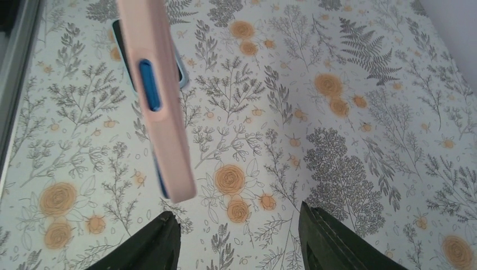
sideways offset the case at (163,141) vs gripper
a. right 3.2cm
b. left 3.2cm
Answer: b
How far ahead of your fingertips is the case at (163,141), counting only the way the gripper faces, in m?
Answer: 0.012m
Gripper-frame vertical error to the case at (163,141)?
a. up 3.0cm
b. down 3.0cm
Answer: a
